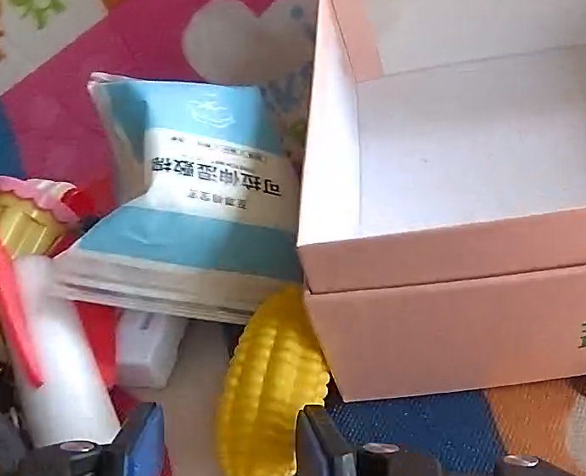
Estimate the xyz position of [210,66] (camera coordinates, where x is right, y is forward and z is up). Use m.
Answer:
(-0.046, 0.354, 0.099)

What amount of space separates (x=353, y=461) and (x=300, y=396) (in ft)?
0.25

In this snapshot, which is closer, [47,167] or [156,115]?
[156,115]

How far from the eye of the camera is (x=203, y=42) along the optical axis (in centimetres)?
35.3

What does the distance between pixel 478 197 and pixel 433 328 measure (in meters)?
0.10

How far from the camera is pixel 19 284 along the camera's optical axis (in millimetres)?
205

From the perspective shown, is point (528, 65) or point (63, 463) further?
point (528, 65)

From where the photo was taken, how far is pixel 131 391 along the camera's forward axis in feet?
0.75

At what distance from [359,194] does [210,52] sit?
0.15 m

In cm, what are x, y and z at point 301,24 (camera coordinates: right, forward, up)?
(0.6, 33.9, 11.9)

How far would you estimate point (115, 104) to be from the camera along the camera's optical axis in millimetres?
247

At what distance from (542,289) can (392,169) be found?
0.424ft

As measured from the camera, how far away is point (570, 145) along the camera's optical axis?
25.2cm

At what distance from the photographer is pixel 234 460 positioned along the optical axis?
6.68 inches

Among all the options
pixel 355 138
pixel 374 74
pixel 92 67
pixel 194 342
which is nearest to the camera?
pixel 194 342

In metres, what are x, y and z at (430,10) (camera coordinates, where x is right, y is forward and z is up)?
(0.069, 0.292, 0.111)

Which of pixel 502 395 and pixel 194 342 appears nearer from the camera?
pixel 502 395

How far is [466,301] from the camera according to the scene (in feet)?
0.51

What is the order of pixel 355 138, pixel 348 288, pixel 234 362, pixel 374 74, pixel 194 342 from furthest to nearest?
pixel 374 74, pixel 355 138, pixel 194 342, pixel 234 362, pixel 348 288

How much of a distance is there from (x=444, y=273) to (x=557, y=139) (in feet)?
0.46

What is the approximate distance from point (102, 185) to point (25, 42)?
0.12 meters

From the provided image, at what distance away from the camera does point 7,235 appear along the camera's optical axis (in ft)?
0.90

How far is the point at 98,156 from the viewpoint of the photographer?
36.6 centimetres
